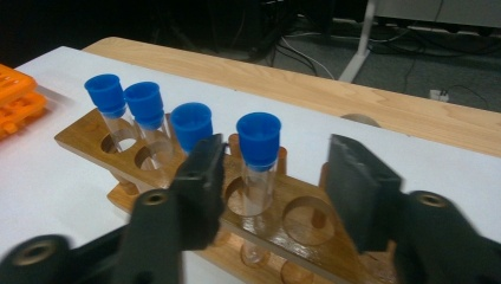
Work out whether the blue cap seen at 103,86 or the test tube seen at 258,127 is the more distant one.
(a) the blue cap
(b) the test tube
a
I'm curious how wide the blue cap seen at 103,86 is.
16 mm
Roughly how far is the blue cap seen at 103,86 from the test tube seen at 258,127 in the actual scene?
(a) 18 mm
(b) 86 mm
(c) 39 mm
b
